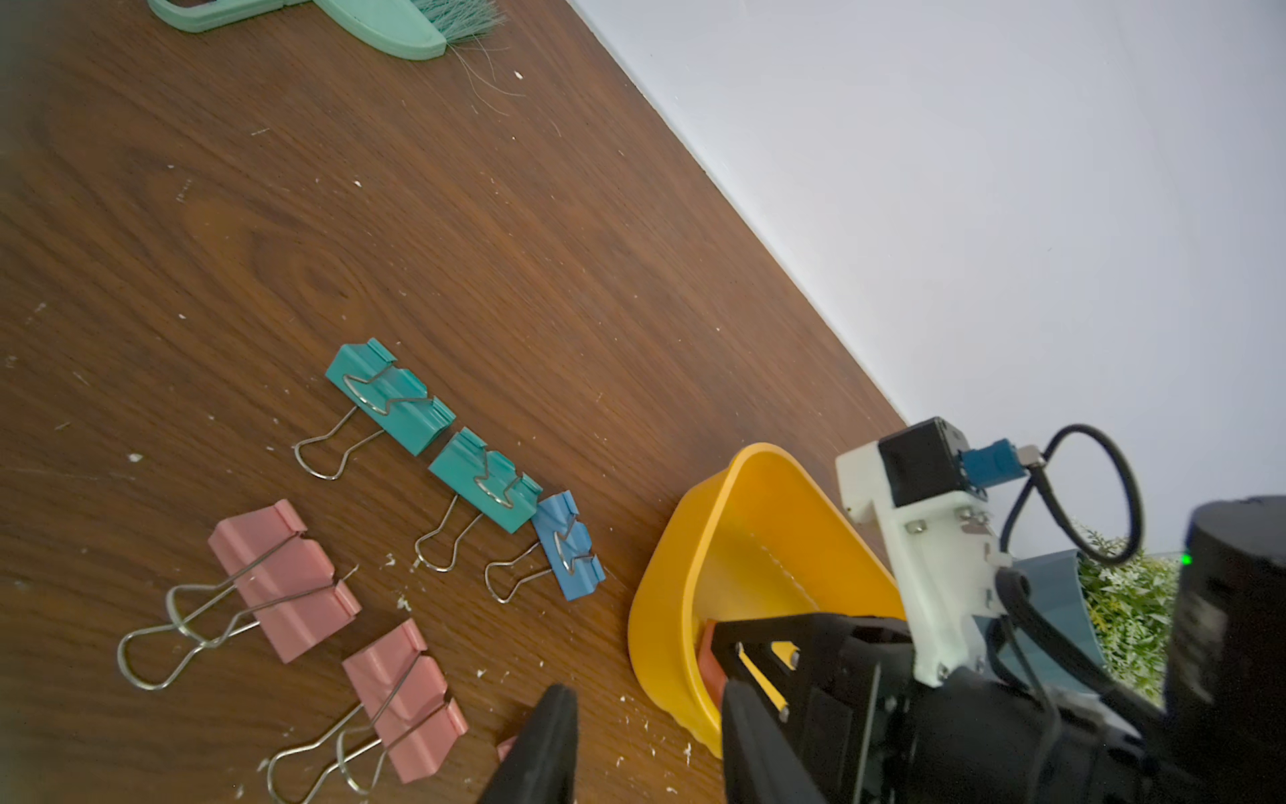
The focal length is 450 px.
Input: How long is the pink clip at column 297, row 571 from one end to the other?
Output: It comes to about 5.1 centimeters.
